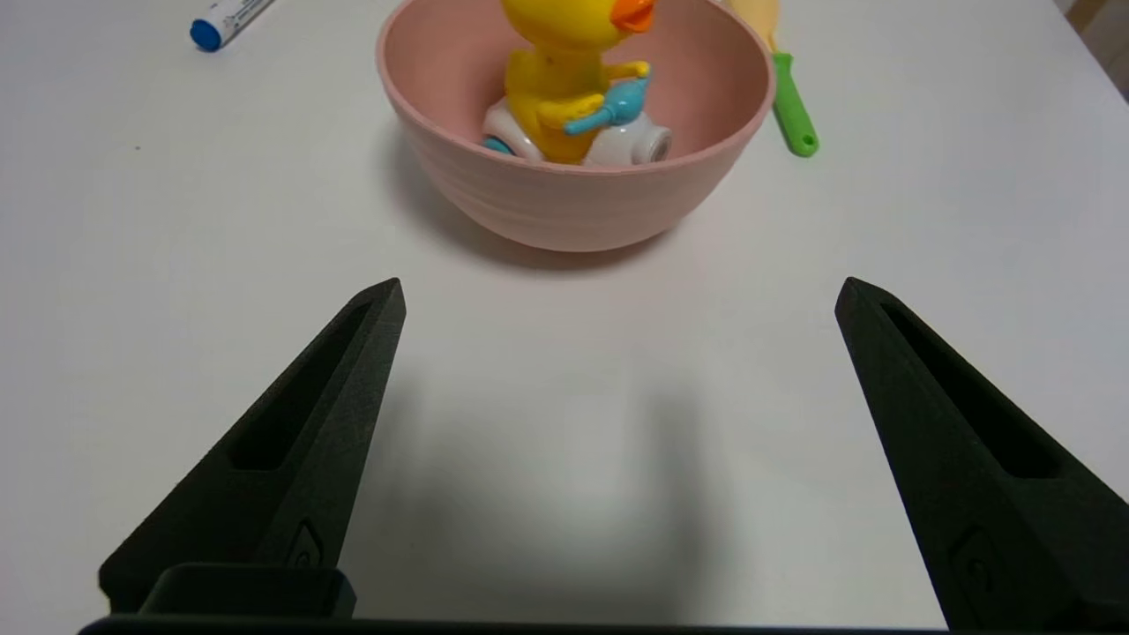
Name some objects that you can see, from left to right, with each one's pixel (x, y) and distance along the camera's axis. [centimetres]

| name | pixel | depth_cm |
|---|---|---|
| pink bowl | [441, 63] | 25.4 |
| yellow duck toy | [564, 78] | 21.6 |
| green handled spatula | [795, 121] | 32.1 |

